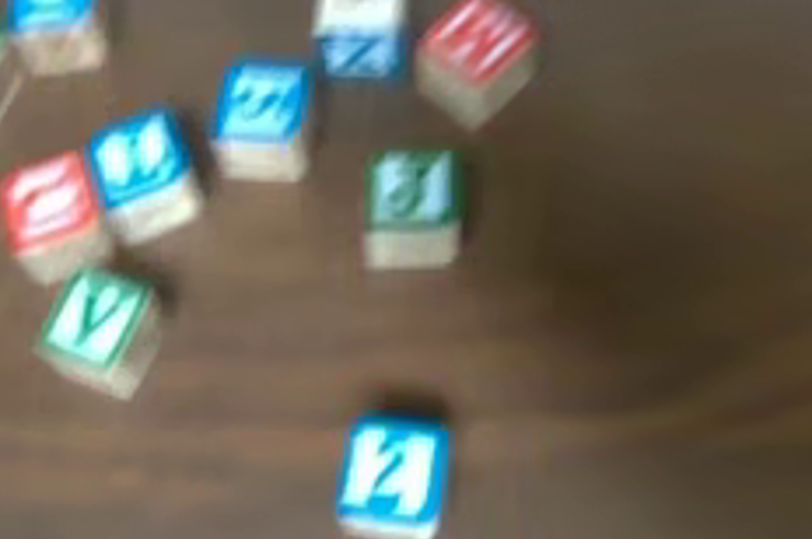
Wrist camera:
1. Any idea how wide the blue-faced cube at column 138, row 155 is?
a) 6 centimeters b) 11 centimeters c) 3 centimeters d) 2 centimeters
c) 3 centimeters
